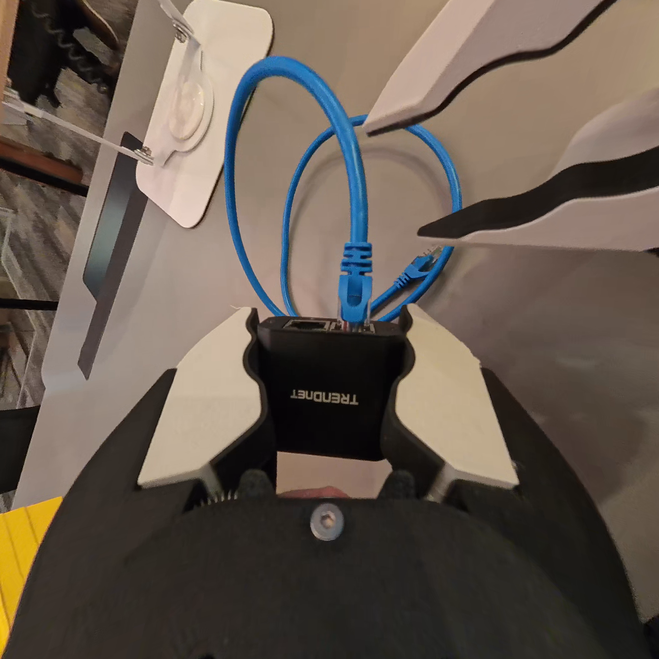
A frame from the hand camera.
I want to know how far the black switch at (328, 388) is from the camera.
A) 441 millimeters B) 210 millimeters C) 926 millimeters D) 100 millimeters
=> D)
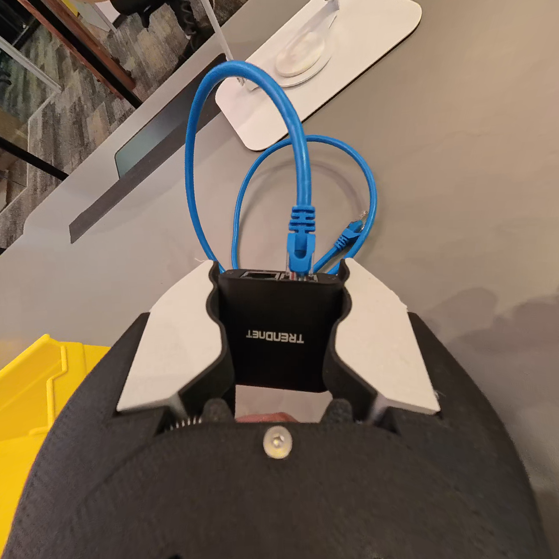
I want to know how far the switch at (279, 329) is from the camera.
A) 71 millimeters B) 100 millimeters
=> B)
